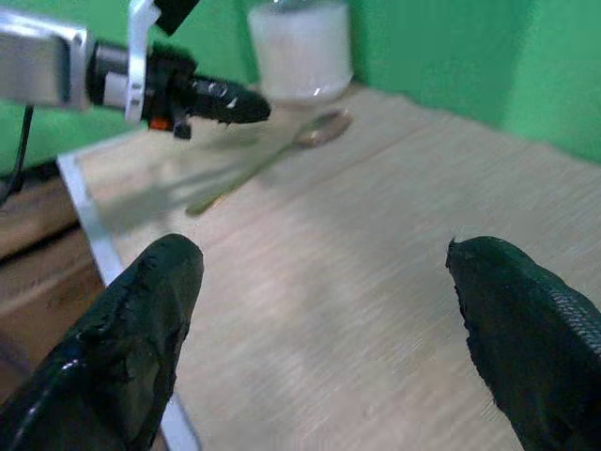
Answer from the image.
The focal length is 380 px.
Prompt: the spot at pixel (415, 402) further from lens than the spot at pixel (152, 169)
Return a boolean.
Response: False

Prompt: the spot at pixel (539, 177) further from lens than the spot at pixel (75, 57)
Return a boolean.
Response: True

Prompt: the spot at pixel (105, 160) further from lens than the spot at pixel (300, 187)
Return a boolean.
Response: True

Prompt: Find the depth of the spot at pixel (155, 101). No need to be exact. Answer in a sentence.
Response: It's about 27 centimetres away.

Prompt: If I drew a straight line from the spot at pixel (105, 160) to the spot at pixel (152, 169), how long would it be? No need to be exact. Tell me briefly.
Response: Roughly 7 centimetres in a straight line.

